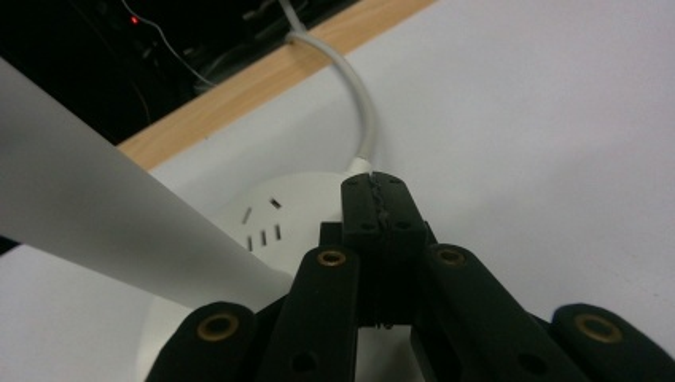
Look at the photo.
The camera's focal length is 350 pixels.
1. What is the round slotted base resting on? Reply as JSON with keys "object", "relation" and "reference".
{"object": "round slotted base", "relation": "on", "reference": "white tabletop"}
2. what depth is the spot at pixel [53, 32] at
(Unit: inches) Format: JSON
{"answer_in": 41.3}
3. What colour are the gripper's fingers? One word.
Black
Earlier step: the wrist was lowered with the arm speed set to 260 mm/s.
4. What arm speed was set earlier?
The arm speed was set to 260 mm/s.
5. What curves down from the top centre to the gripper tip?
A thick pale cable
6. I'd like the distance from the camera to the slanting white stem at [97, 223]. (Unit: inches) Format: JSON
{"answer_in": 2.5}
